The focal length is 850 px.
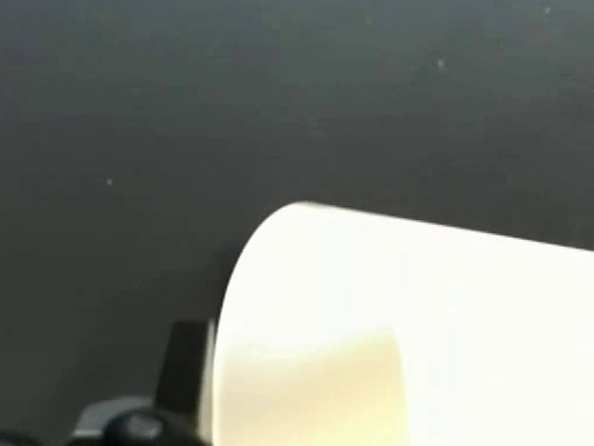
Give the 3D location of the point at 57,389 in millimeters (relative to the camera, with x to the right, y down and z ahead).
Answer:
(-56, 39, 196)

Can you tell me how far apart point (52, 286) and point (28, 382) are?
2.3 cm

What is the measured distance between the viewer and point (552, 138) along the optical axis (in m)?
0.232

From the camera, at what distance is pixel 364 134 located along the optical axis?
0.212 meters

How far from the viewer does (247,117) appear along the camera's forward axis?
20.0 cm

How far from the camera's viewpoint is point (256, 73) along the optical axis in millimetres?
199

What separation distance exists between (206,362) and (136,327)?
0.065 metres

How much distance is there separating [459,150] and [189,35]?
7.6 centimetres

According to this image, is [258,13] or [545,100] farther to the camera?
[545,100]

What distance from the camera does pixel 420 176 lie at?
0.720 feet

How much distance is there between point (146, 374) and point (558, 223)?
0.120 metres

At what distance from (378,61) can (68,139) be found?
0.076 metres

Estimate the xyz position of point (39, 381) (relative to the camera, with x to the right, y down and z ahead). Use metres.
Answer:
(-0.060, 0.037, 0.194)

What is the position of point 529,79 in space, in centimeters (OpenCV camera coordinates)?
(6.0, -3.7, 22.6)

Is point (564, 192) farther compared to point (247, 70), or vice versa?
point (564, 192)

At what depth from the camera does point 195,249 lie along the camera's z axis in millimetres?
202

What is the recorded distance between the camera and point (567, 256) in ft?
0.736

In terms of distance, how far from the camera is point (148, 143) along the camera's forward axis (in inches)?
7.61

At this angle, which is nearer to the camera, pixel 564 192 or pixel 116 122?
pixel 116 122

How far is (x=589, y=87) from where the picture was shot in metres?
0.233

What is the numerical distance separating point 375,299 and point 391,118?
0.048 m
